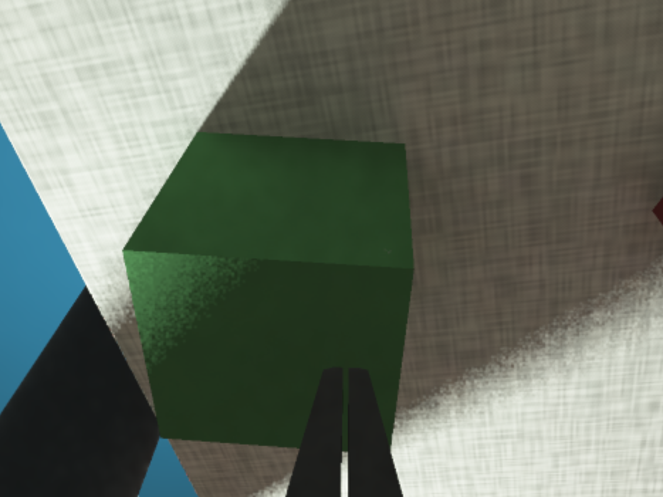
Question: Depth to pixel <486, 301>, please. I need it in metres. Format: JSON
Answer: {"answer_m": 0.189}

Question: Depth of the cube at <271, 283> from the viewer in metres? Format: JSON
Answer: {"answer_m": 0.119}

Question: Depth of pixel <463, 189> from the viewer in metres? Format: JSON
Answer: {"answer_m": 0.167}

Question: How far is it from pixel <592, 212> over to pixel <348, 105> in metres? Format: JSON
Answer: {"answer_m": 0.075}

Question: Give an estimate of the distance between the cube at <271, 283> and pixel <486, 301>. I need it in metres. Format: JSON
Answer: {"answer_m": 0.093}

